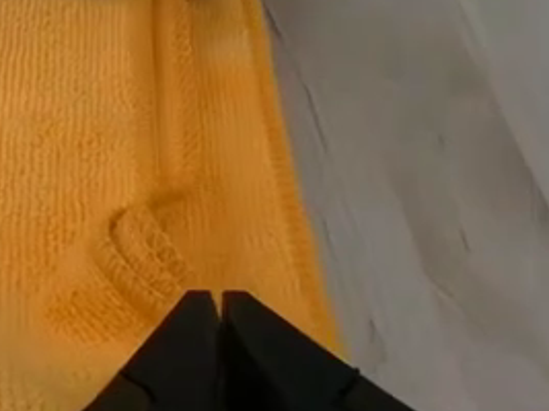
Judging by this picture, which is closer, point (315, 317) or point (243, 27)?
point (315, 317)

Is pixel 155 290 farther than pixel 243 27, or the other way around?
pixel 243 27

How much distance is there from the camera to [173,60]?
0.624 feet

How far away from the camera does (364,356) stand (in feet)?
0.552

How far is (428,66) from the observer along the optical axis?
238 millimetres

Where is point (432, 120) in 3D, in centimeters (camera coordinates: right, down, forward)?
(4.9, -2.7, 22.3)

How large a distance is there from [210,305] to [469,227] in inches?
4.78

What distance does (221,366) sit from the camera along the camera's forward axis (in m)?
0.087

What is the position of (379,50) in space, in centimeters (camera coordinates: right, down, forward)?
(3.5, -5.3, 23.5)

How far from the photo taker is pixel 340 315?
0.173m

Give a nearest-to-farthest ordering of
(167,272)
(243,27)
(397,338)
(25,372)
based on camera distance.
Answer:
(25,372) < (167,272) < (397,338) < (243,27)

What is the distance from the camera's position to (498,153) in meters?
0.222

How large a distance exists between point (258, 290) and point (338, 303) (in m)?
0.024

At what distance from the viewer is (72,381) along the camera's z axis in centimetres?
13.2

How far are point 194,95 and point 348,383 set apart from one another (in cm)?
12.8

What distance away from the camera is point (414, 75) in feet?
0.764

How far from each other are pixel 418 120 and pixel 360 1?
5.6cm

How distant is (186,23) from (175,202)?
0.061 m

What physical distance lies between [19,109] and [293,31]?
10.0 centimetres

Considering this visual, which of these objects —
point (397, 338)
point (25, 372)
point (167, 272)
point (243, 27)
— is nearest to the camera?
point (25, 372)

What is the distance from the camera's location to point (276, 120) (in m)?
0.196

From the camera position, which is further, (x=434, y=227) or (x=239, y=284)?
(x=434, y=227)

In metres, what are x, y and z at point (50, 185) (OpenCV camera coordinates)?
(-0.056, -0.005, 0.159)
